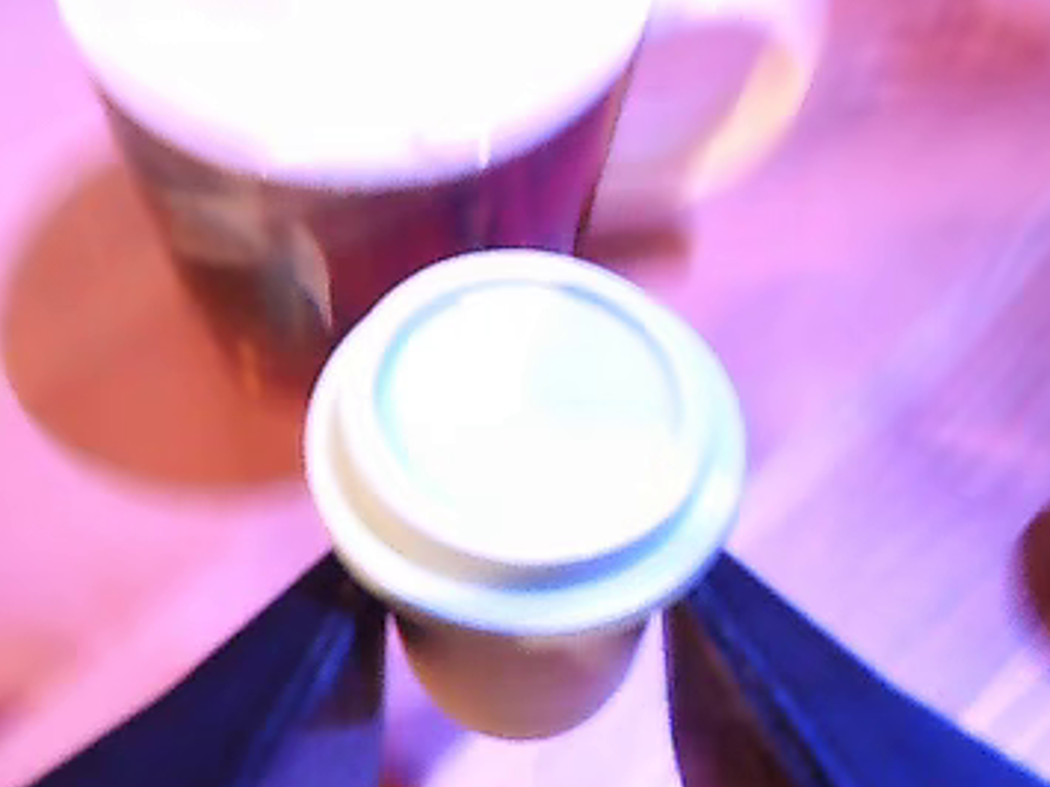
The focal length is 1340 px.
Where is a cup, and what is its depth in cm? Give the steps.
Position in the image: (525, 436)
Edge pixels: (398, 619), (645, 297)
Apparent size = sqrt((645 - 398)^2 + (619 - 297)^2) = 406 px
Actual size: about 3.1 cm
Distance from the camera = focal length * actual size / apparent size = 1340 * 3.1 / 406 = 10.2 cm
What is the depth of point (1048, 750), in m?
0.200
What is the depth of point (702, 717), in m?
0.108
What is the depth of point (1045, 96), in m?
0.271
